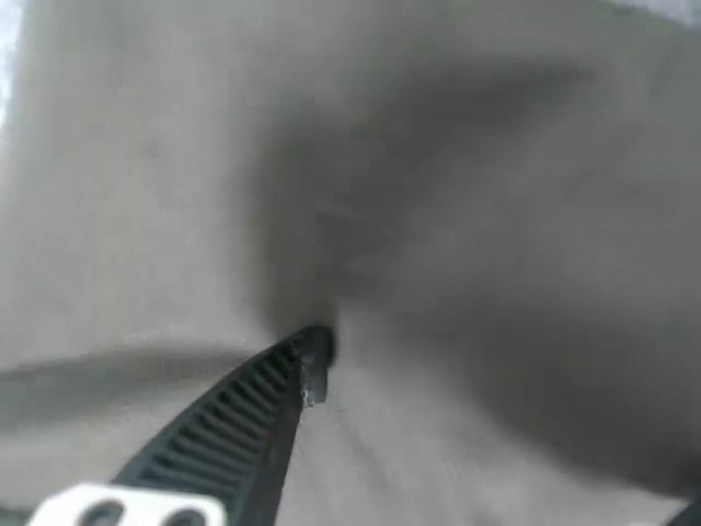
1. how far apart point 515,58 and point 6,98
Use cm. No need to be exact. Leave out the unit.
12
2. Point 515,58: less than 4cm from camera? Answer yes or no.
no
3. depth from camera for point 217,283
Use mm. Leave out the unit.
127
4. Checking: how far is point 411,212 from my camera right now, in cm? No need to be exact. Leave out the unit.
11
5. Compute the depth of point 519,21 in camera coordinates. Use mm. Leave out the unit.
95
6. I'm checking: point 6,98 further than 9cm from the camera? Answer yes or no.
yes
